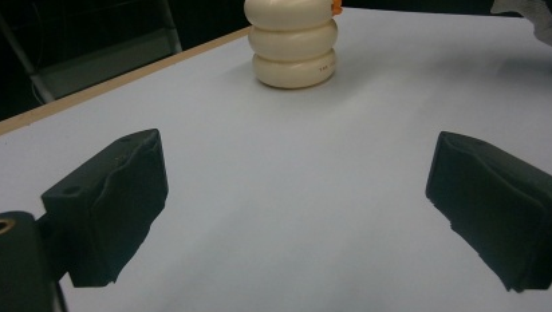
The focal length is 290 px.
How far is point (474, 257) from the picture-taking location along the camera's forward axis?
158 millimetres

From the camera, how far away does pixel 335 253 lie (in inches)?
6.58

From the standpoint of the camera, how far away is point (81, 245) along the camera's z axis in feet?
0.212

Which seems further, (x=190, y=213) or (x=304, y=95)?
(x=304, y=95)

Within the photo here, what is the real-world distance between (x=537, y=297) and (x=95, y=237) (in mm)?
188

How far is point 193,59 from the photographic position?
1.513 ft

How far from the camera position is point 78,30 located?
56.70 inches

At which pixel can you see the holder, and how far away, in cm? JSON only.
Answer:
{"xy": [294, 46], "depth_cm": 30.4}

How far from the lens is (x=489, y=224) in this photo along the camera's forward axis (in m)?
0.071

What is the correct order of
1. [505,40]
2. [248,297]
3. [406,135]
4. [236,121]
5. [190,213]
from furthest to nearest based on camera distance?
[505,40] → [236,121] → [406,135] → [190,213] → [248,297]

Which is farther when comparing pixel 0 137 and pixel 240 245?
pixel 0 137

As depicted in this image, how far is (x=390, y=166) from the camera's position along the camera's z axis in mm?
223

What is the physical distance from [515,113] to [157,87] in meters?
0.399

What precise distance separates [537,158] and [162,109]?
350mm

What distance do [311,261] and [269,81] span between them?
0.746 ft

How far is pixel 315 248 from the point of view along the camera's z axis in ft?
0.561

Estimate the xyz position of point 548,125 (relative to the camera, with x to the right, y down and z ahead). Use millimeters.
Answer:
(234, -26, 248)

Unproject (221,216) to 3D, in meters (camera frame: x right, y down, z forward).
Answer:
(-0.037, 0.041, 0.197)
